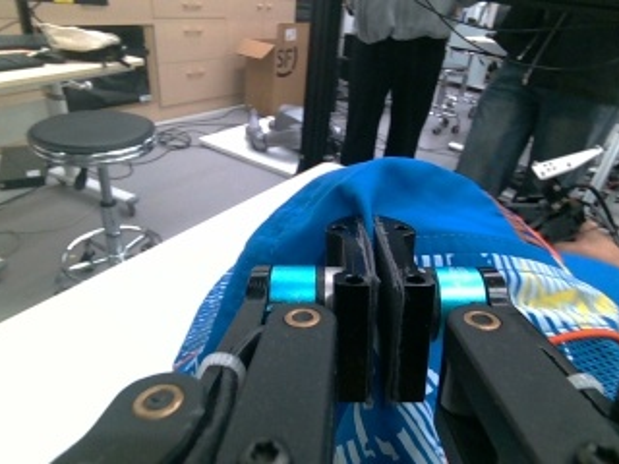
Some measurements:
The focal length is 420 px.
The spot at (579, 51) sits 108.2 cm from the camera.
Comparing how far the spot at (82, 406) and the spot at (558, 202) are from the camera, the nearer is the spot at (82, 406).
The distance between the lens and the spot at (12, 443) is 34.5 cm.
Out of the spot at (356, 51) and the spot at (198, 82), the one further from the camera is the spot at (198, 82).
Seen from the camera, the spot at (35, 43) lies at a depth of 156.8 cm.
